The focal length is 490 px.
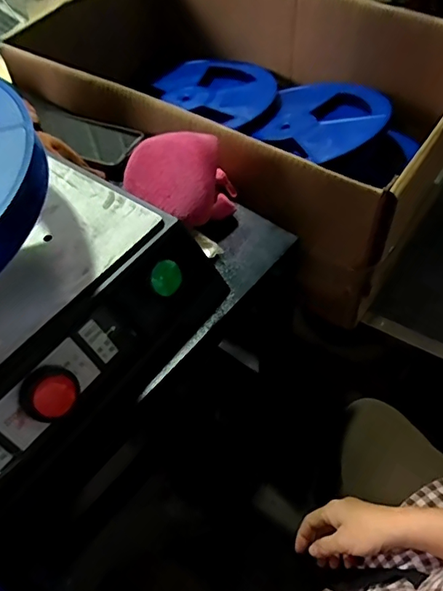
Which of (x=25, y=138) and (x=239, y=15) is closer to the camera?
(x=25, y=138)

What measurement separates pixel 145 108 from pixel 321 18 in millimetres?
383

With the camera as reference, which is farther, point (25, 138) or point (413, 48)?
point (413, 48)

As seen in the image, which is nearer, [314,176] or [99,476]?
[314,176]

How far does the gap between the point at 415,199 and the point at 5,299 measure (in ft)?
2.284

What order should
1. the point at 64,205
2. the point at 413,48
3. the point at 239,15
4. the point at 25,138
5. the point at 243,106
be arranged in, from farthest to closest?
the point at 239,15
the point at 243,106
the point at 413,48
the point at 64,205
the point at 25,138

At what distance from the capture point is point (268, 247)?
1.781ft

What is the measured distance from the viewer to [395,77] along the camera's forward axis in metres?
0.808

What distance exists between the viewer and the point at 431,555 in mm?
471

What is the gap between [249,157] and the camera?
58.8 centimetres

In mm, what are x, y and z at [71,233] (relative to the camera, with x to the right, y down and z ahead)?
(-136, -56, 458)

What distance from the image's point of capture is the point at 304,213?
0.594m

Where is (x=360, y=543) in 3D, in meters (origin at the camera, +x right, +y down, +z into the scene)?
(0.145, 0.259, 0.488)

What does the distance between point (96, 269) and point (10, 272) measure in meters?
0.071

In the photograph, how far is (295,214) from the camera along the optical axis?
603 mm

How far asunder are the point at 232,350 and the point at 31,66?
20.63 inches

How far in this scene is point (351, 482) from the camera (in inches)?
24.77

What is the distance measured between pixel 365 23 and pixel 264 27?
0.739ft

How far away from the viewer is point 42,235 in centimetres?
45.8

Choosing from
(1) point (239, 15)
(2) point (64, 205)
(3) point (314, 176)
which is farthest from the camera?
(1) point (239, 15)

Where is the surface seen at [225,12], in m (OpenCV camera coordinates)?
(0.010, -0.532, 0.954)

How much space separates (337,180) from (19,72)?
0.531 meters

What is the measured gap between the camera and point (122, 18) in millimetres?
953
